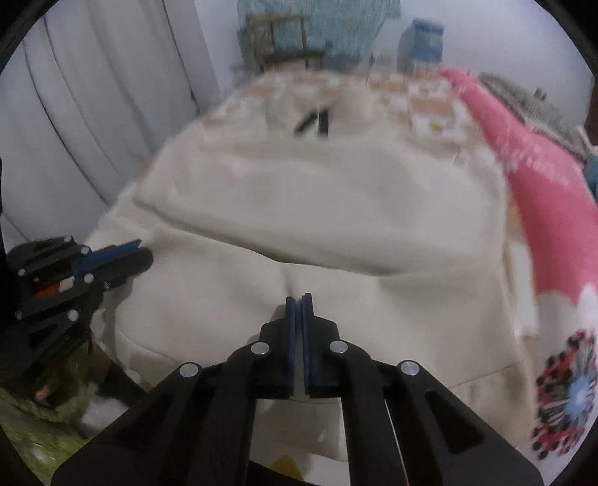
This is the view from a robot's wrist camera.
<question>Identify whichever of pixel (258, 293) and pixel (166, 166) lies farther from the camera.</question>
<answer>pixel (166, 166)</answer>
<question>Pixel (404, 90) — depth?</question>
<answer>about 39.7 cm</answer>
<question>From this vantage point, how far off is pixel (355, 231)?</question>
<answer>about 17.6 cm</answer>
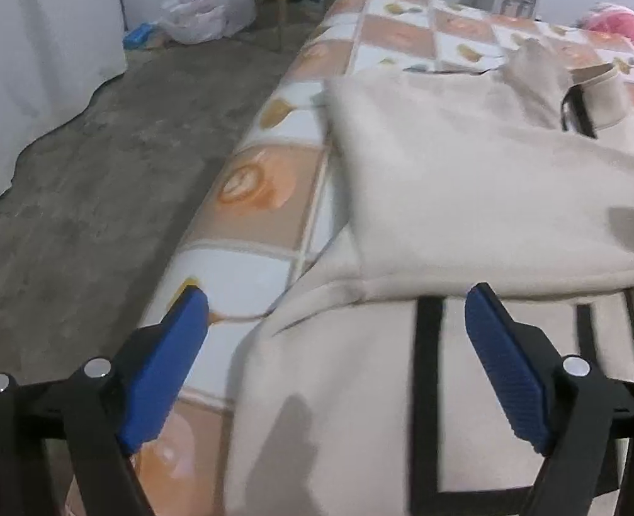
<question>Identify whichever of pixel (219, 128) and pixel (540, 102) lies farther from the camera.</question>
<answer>pixel (219, 128)</answer>
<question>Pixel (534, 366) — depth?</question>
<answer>about 7.4 cm</answer>
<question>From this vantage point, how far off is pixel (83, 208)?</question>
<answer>about 84.5 cm</answer>
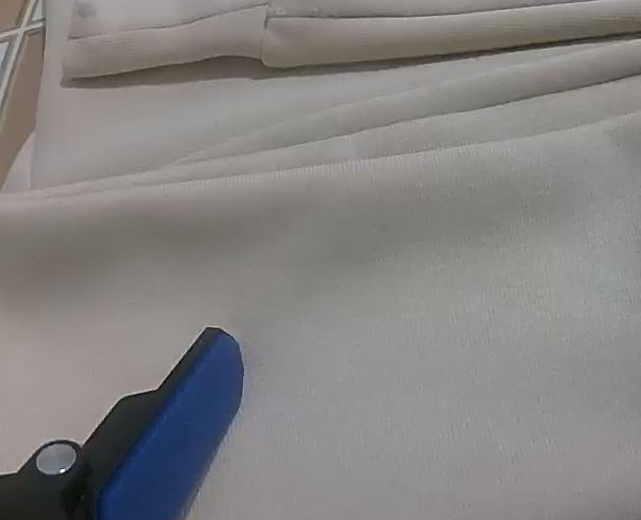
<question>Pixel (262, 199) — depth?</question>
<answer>about 13.2 cm</answer>
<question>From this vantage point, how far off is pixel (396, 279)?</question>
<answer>about 12.3 cm</answer>
